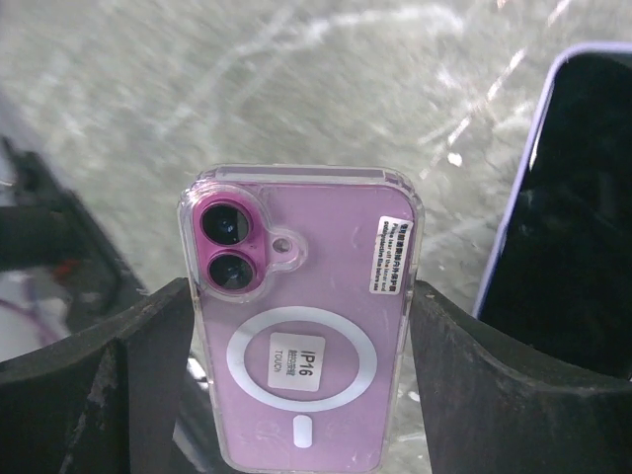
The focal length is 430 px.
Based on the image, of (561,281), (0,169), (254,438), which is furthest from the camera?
(0,169)

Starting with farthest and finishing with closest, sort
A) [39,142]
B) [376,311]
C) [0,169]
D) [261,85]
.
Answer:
[0,169]
[39,142]
[261,85]
[376,311]

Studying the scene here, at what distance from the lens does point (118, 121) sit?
15.11 inches

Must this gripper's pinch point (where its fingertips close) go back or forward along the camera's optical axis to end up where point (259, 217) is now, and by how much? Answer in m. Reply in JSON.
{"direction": "back", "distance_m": 0.018}

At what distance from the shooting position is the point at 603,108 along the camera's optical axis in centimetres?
18.8

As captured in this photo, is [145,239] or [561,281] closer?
[561,281]

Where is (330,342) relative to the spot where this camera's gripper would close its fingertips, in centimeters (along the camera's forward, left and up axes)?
(0.4, -1.0, -1.9)

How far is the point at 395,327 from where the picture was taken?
14.8 cm

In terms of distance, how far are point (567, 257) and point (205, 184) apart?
0.558ft

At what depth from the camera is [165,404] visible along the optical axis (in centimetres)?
11.4

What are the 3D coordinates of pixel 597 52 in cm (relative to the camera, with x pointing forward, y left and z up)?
(18.7, -12.5, 8.2)

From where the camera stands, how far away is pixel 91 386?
79mm

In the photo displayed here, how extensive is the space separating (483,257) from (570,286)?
0.04 metres

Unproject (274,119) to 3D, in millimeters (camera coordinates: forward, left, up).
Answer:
(294, 29, 80)

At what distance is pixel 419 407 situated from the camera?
25.9 centimetres

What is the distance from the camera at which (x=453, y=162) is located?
0.766ft

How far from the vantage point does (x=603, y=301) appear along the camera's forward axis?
19.4cm

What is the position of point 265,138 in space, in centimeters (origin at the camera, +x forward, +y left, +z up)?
(29.9, 3.6, 6.9)

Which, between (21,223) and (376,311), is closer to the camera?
(376,311)

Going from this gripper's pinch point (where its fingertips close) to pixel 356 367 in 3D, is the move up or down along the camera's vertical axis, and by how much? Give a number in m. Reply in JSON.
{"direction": "down", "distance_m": 0.030}

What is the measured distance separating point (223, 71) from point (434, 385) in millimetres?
276

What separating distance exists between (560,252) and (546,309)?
2.9 cm

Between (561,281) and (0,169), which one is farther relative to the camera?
(0,169)

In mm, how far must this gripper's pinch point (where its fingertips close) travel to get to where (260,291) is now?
15

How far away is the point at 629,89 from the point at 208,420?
1.178 feet

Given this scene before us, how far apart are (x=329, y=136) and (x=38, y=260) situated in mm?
312

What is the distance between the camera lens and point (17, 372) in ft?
0.23
